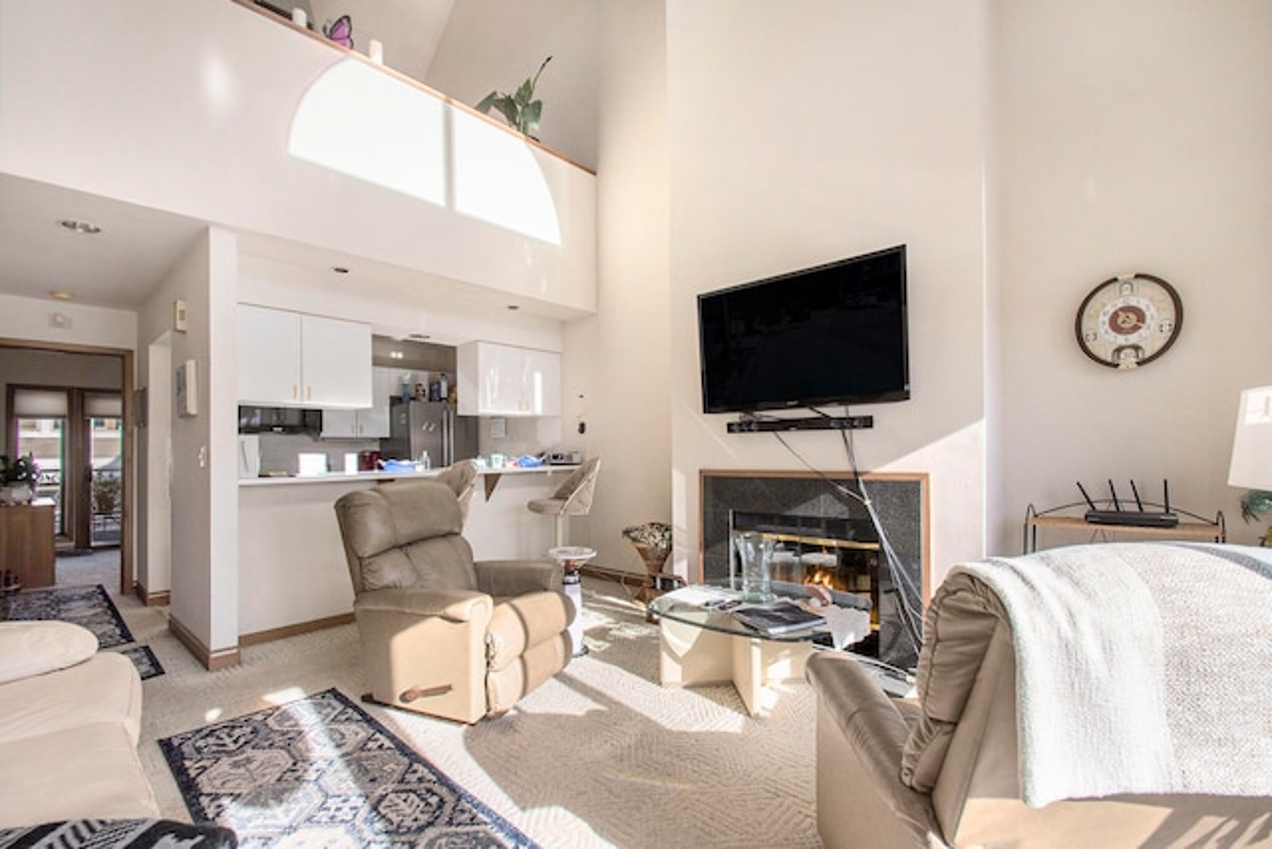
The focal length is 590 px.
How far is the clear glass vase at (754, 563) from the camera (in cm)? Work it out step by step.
Edges: (752, 532), (752, 603)
Physical size ≈ 32.5 cm
Size in pixels = 603 - 532 = 71 px
Depth = focal length · physical size / size in pixels = 590 · 32.5 / 71 = 270.1 cm
